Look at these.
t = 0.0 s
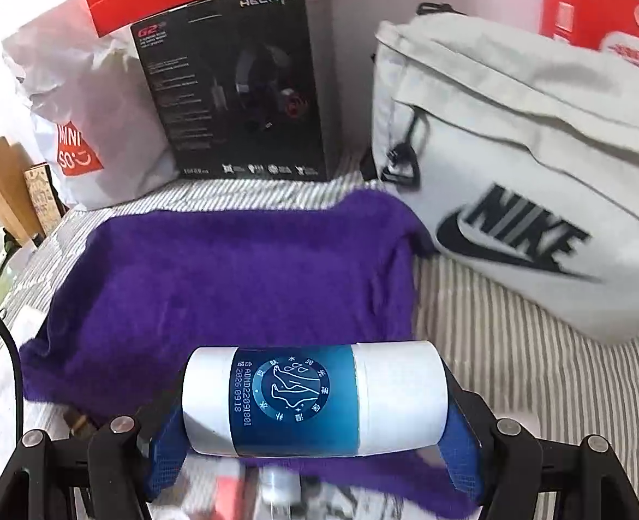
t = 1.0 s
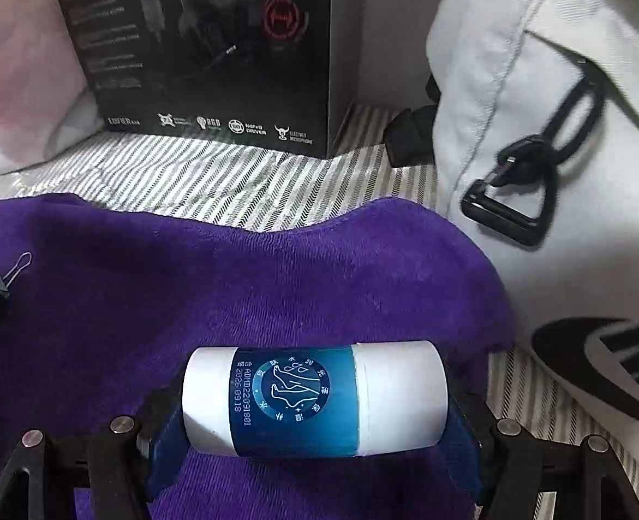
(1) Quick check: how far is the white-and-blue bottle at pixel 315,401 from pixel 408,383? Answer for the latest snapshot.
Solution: about 2.6 cm
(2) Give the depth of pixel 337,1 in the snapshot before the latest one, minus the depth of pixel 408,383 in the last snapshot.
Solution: 21.1 cm
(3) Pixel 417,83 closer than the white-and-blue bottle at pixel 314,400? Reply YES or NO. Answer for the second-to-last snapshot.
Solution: NO
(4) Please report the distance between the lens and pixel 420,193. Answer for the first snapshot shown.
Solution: about 26.0 cm
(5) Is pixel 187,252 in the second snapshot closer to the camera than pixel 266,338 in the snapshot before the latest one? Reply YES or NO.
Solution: YES
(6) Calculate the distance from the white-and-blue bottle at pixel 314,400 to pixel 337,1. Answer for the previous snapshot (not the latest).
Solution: about 39.4 cm
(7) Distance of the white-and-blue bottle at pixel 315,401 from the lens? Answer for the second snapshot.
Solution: about 8.2 cm
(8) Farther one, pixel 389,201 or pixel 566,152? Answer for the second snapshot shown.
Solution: pixel 389,201
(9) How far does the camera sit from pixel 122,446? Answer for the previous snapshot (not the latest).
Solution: about 6.0 cm
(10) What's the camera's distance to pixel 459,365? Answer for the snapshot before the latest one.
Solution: about 22.1 cm
